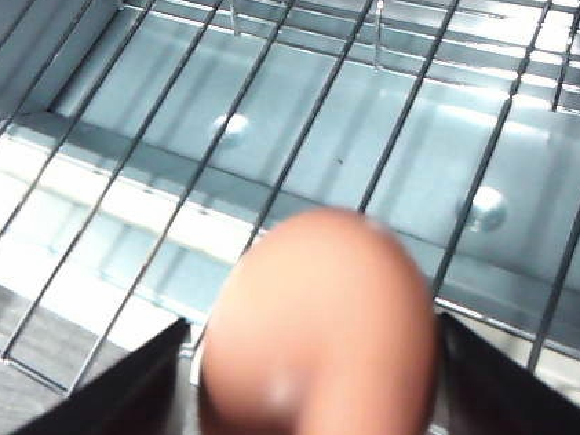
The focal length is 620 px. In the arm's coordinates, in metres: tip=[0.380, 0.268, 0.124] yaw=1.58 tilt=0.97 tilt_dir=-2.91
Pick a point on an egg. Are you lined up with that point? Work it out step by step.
Egg: at (317, 373)
Going straight down, the gripper lands at: (316, 335)
Gap right in the image ≈ 0.004 m
Gap up in the image ≈ -0.011 m
Image right, in the arm's axes = (cos(yaw), sin(yaw)) = (cos(1.58), sin(1.58)) = (-0.009, 1.000)
Image up, in the arm's axes = (-sin(yaw), cos(yaw)) = (-1.000, -0.009)
Move = gap right · image right + gap up · image up = 0.004 · (-0.009, 1.000) + (-0.011) · (-1.000, -0.009) = (0.011, 0.004) m
New position = tip + move = (0.380, 0.268) + (0.011, 0.004) = (0.391, 0.272) m
Distance to move = √(0.011² + 0.004²) = 0.012 m
Lined up (within 0.02 m)? 0.012 < 0.02, so yes
